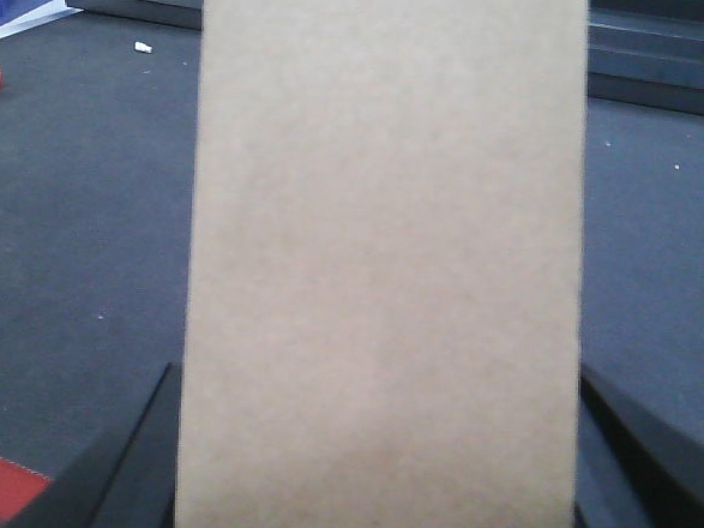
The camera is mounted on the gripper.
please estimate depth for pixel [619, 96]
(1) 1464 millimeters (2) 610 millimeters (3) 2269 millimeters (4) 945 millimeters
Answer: 4
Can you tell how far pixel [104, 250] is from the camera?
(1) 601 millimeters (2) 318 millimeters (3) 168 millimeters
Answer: 1
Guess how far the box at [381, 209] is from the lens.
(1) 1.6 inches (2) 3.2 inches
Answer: 2
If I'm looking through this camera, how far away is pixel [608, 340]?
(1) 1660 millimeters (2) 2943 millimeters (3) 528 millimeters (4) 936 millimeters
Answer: 3
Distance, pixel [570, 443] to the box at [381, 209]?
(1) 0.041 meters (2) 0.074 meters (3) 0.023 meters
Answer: 1
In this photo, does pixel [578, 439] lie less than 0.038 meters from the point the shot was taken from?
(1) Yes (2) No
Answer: 2
